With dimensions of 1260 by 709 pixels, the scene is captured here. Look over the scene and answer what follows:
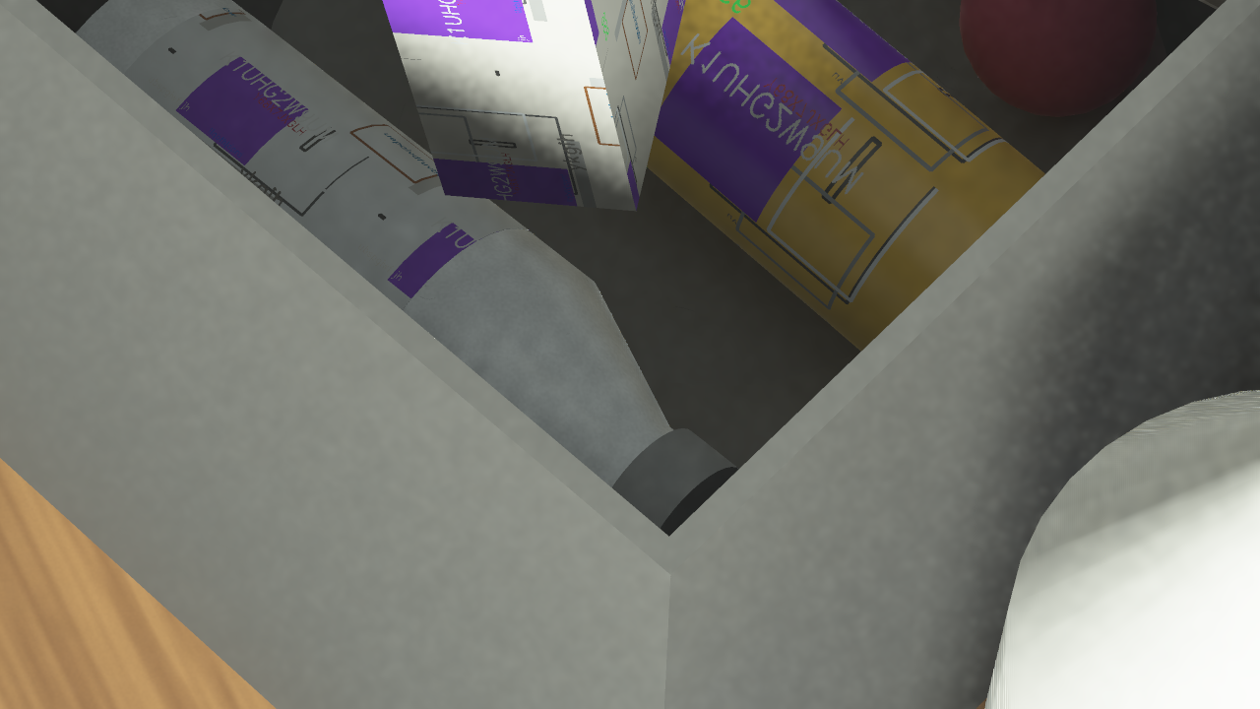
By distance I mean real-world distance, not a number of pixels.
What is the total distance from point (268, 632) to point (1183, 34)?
10.34 inches

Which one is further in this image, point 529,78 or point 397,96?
point 397,96

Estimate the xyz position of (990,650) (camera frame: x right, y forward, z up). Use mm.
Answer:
(73, 758, -60)

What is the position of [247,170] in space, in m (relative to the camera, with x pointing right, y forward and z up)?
(-0.077, 0.755, 0.037)

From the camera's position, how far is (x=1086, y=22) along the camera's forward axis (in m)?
0.80

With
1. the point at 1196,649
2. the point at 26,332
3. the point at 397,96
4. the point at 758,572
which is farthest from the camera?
the point at 397,96

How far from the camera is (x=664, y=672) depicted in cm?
58.6

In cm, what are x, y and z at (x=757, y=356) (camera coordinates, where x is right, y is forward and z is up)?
(2.8, 81.4, -0.1)

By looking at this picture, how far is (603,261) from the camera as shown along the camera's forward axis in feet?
2.71

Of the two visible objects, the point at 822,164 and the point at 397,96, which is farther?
the point at 397,96

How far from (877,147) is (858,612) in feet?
0.47

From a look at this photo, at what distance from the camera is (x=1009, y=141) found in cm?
83.8

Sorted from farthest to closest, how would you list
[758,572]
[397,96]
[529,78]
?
[397,96] → [529,78] → [758,572]

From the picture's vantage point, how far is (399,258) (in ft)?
2.43

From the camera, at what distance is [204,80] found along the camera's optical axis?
0.77m

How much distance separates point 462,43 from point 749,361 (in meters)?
0.17

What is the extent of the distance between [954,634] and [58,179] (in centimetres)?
19.8

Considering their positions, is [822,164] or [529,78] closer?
[529,78]

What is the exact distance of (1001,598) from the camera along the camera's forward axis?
0.73 meters

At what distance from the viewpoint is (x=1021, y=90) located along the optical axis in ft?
2.66

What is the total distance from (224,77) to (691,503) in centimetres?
13.3

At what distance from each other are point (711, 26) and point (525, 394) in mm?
96

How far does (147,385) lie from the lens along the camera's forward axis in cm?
68.8
